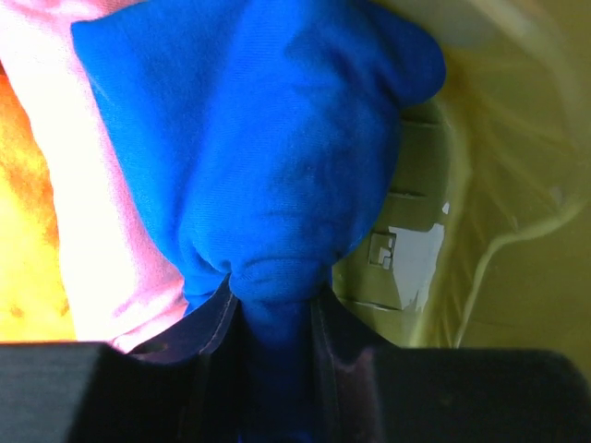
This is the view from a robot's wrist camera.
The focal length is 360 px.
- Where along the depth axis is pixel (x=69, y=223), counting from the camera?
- The depth is 15.6 cm.
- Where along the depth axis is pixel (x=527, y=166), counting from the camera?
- The depth is 16.2 cm.
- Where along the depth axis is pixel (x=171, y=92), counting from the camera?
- The depth is 11.7 cm.
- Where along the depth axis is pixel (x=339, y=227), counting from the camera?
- The depth is 11.1 cm.
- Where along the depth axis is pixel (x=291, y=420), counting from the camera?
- The depth is 10.8 cm.
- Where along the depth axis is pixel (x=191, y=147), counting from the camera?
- The depth is 12.0 cm.
